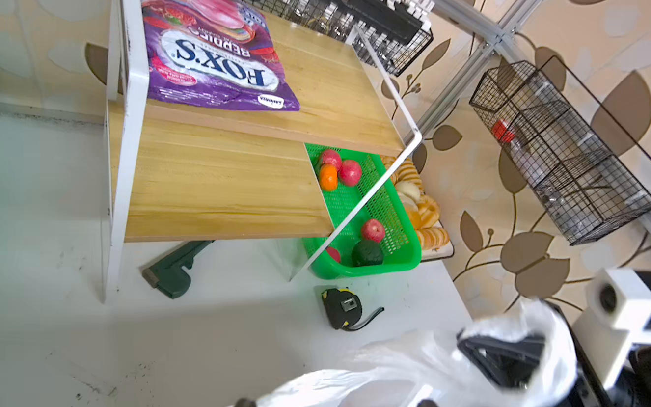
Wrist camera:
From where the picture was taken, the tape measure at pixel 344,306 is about 59.8 centimeters away.
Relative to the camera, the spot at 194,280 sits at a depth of 53.3 centimeters.
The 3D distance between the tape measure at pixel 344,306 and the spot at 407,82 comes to 57.2 centimeters.
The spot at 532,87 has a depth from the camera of 74.9 centimeters.
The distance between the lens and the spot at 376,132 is 39.1 centimeters.
